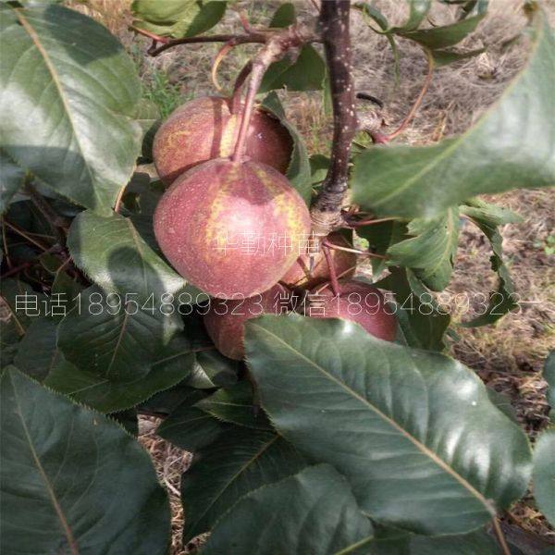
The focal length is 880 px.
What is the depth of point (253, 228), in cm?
38.2
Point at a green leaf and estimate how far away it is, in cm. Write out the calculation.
Position in the image: (390, 424)
Edges: (246, 332), (515, 499)
Span in pixels = sqrt((515 - 246)^2 + (499 - 332)^2) = 317 px
Real span ≈ 13.4 cm
Depth = focal length * real span / span in pixels = 880 * 13.4 / 317 = 37.2 cm
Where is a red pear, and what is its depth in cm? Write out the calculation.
Position in the image: (231, 228)
Edges: (155, 226), (309, 229)
Span in pixels = sqrt((309 - 155)^2 + (229 - 226)^2) = 154 px
Real span ≈ 6.8 cm
Depth = focal length * real span / span in pixels = 880 * 6.8 / 154 = 38.9 cm
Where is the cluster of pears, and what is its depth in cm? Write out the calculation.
Position in the image: (242, 221)
Edges: (176, 110), (387, 339)
Span in pixels = sqrt((387 - 176)^2 + (339 - 110)^2) = 311 px
Real span ≈ 14.1 cm
Depth = focal length * real span / span in pixels = 880 * 14.1 / 311 = 39.9 cm
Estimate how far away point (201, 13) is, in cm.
40.4
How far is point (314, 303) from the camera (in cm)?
46.5
